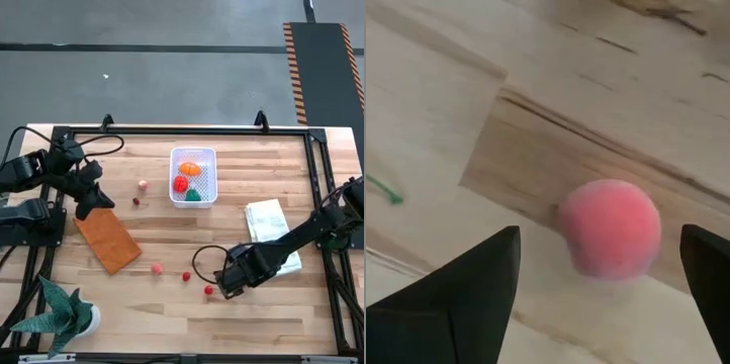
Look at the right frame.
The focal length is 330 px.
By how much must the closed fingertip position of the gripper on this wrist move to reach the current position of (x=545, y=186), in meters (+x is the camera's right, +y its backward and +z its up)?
(-0.020, -0.009, 0.017)

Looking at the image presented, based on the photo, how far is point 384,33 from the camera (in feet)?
0.334

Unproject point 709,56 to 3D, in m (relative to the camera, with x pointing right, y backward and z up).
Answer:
(0.047, -0.093, 0.037)

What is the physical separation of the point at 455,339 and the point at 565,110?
71 millimetres

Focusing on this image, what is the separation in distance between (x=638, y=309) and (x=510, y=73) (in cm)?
10.5

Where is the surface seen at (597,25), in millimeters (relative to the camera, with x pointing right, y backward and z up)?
(15, -93, 45)

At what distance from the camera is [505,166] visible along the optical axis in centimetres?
11.5

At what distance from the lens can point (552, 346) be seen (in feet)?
0.492

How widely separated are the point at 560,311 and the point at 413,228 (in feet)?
0.228

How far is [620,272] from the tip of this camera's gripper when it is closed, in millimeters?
22

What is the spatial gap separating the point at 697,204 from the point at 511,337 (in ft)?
0.329

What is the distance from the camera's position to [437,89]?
10.7 centimetres

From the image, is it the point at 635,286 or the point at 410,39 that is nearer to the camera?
the point at 410,39

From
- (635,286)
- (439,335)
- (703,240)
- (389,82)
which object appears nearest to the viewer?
(439,335)

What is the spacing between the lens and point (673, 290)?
0.129 m

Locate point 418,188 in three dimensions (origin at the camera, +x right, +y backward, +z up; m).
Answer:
(-0.047, -0.123, -0.002)

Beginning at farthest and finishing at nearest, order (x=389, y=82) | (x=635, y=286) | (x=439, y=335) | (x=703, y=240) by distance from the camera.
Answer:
1. (x=635, y=286)
2. (x=389, y=82)
3. (x=703, y=240)
4. (x=439, y=335)

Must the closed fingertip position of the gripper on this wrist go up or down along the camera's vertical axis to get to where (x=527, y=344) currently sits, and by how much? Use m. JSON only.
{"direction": "down", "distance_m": 0.056}

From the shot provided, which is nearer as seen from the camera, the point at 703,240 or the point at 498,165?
the point at 703,240

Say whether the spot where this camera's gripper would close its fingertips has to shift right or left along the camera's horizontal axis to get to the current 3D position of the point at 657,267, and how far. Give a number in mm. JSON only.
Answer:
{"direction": "right", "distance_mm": 24}

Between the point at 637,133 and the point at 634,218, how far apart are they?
0.098 ft

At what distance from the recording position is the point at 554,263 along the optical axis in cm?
13.0

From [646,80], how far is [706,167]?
0.118 feet

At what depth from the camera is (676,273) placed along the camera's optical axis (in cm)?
12.6

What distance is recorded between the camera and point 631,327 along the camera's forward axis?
0.460 ft

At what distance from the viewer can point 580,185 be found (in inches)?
4.52
